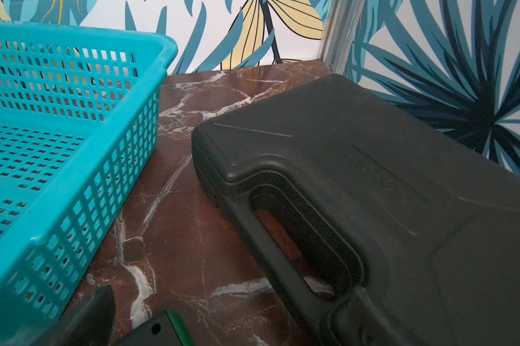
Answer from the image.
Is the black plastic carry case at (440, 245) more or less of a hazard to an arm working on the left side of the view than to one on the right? less
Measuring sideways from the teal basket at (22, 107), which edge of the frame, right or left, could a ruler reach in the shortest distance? left
